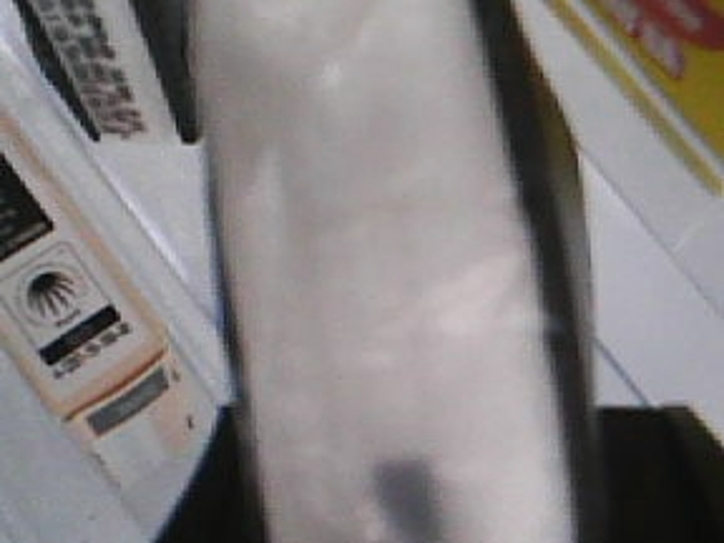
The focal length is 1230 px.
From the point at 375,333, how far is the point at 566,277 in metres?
0.014

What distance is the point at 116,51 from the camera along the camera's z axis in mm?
218

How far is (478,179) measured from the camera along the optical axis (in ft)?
0.282

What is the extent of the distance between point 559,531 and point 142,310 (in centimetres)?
16.3

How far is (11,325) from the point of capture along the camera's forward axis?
0.769 ft

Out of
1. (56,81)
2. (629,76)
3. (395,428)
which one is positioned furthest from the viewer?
(56,81)

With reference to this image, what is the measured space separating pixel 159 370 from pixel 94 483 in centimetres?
8.6

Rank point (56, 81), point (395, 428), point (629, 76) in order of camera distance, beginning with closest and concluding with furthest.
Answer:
1. point (395, 428)
2. point (629, 76)
3. point (56, 81)

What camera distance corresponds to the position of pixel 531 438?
3.32 inches

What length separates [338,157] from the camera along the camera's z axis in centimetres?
8.6

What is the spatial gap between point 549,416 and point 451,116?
0.86 inches

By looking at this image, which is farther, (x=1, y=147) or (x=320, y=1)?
(x=1, y=147)

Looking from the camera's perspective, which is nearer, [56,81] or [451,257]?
[451,257]

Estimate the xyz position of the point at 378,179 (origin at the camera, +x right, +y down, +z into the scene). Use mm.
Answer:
(1, -6, 86)

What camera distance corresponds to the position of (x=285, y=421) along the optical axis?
0.087m

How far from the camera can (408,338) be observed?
0.085 metres

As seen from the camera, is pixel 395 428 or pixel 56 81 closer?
pixel 395 428

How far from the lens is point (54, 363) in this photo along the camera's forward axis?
0.764ft

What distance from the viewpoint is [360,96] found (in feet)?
0.285

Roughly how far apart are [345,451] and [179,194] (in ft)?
0.842

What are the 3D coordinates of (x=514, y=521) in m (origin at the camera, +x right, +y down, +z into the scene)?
(0.010, 0.017, 0.084)

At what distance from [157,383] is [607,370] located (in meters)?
0.138

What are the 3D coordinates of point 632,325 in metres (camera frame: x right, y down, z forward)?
(0.074, 0.015, 0.338)
